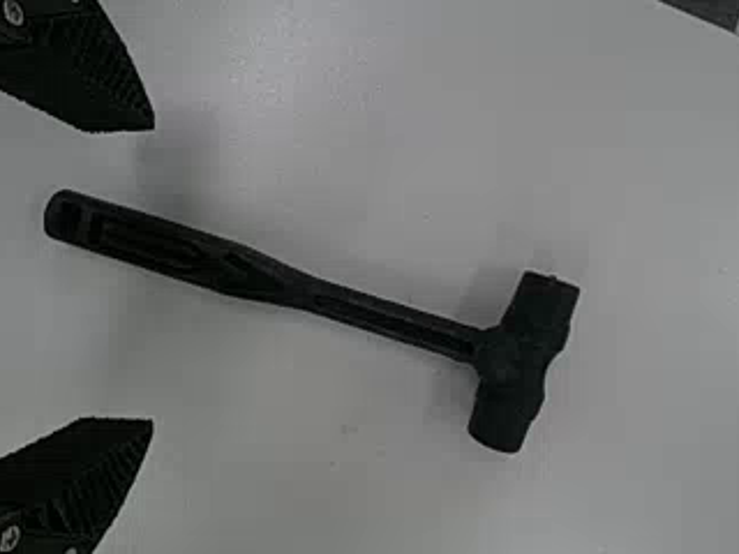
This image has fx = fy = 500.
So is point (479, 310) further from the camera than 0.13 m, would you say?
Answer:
yes
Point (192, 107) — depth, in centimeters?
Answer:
roughly 19.6 cm
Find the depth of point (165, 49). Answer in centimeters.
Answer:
roughly 19.3 cm
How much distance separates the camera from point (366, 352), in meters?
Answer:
roughly 0.212 m
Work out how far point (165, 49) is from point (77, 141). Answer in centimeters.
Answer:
roughly 5.2 cm
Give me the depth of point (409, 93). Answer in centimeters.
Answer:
roughly 19.9 cm
